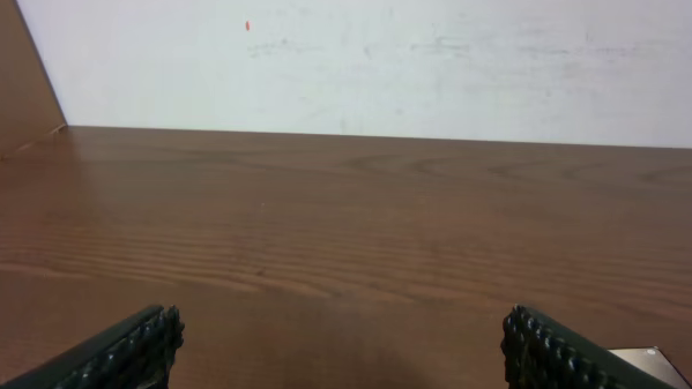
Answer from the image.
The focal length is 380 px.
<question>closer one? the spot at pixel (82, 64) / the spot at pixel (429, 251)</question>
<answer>the spot at pixel (429, 251)</answer>
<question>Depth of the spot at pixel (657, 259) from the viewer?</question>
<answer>roughly 36.0 cm</answer>
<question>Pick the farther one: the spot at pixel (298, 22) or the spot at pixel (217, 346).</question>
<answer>the spot at pixel (298, 22)</answer>
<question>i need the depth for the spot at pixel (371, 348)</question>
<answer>roughly 27.6 cm</answer>
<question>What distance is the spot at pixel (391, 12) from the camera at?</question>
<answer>roughly 51.2 cm</answer>
